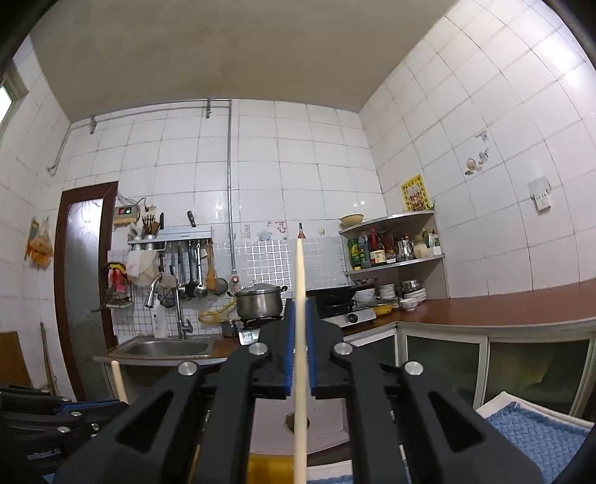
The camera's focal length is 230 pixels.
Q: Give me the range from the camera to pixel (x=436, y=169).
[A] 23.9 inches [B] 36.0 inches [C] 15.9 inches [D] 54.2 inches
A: [D]
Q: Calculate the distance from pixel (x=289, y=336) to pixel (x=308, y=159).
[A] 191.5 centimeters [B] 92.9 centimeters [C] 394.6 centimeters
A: [A]
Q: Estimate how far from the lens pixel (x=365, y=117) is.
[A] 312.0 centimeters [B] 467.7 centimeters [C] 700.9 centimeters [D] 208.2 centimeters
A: [D]
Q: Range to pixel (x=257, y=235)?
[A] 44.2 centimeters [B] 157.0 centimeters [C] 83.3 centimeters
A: [B]
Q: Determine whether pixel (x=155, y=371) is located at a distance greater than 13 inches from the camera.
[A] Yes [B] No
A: [A]
